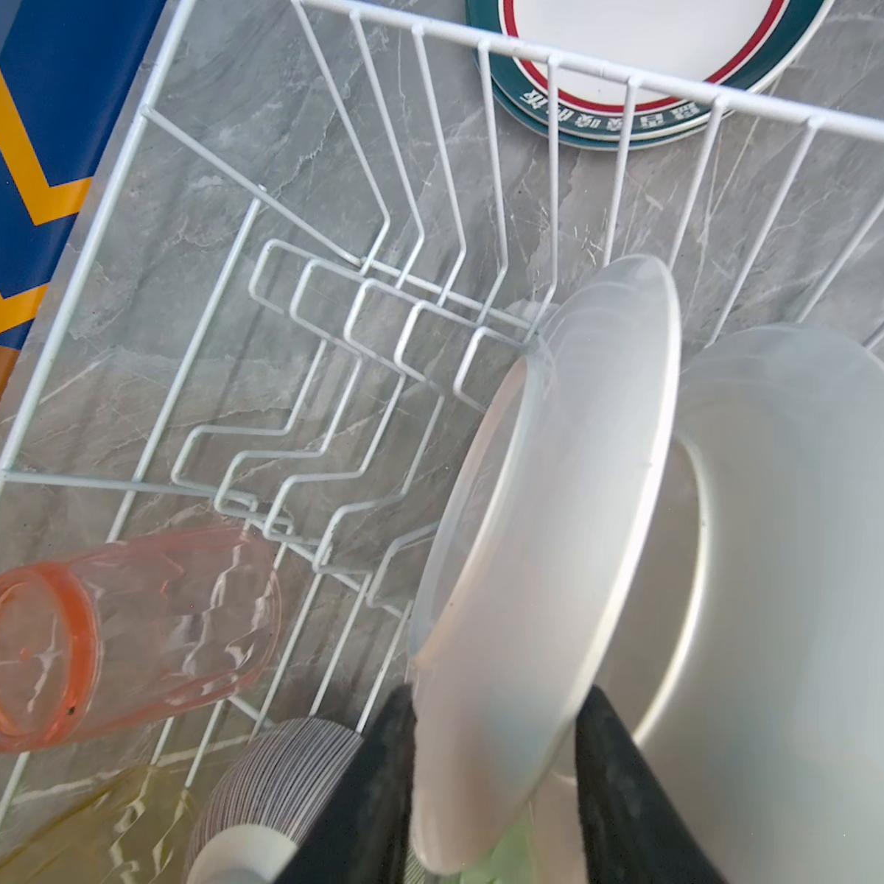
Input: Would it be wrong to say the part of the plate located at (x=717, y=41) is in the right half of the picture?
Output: no
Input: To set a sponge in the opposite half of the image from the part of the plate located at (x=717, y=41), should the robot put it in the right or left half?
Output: left
